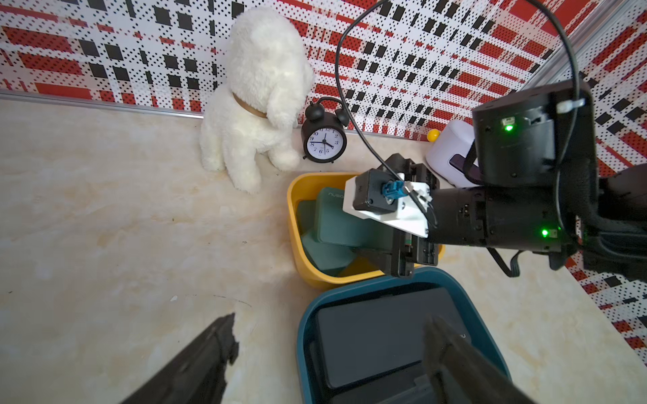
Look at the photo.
> How far forward is the black case near (378, 336), measured from the fingertips along where the gripper points?
A: 0.042 m
B: 0.064 m
C: 0.098 m
C: 0.098 m
> Is the tool tip left of the black case near (378, 336)?
A: Yes
B: No
A: Yes
